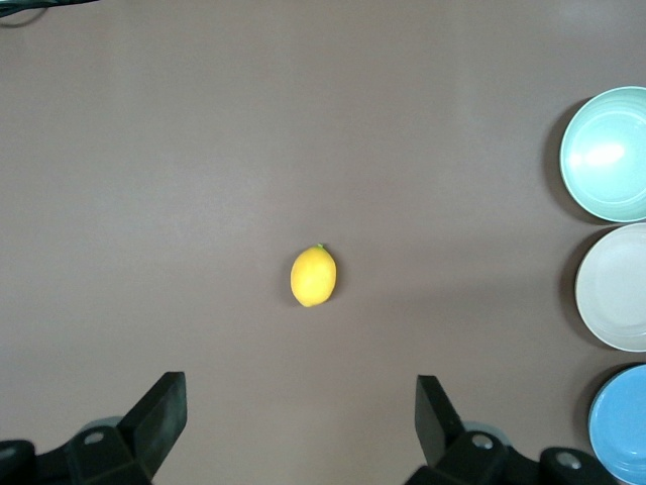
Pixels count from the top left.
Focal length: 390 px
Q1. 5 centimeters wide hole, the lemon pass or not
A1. no

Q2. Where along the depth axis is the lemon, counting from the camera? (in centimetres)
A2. approximately 55.3 centimeters

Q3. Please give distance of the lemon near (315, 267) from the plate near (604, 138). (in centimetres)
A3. approximately 48.3 centimeters

